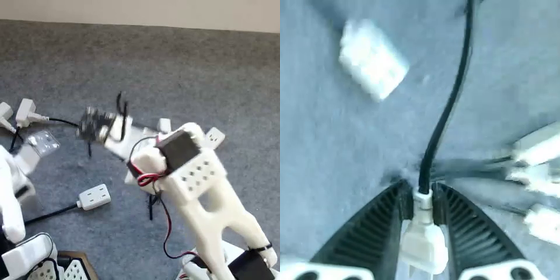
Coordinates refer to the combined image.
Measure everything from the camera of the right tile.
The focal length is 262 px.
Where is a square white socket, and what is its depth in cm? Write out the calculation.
Pixel: (552, 224)
Edge pixels: (544, 240), (557, 211)
Size in pixels = sqrt((557 - 544)**2 + (240 - 211)**2) = 32 px
True size ~ 3.3 cm
Distance = focal length * true size / size in pixels = 262 * 3.3 / 32 = 27.0 cm
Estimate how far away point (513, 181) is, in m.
0.270
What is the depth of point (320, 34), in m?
0.213
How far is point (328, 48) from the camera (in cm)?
21.7
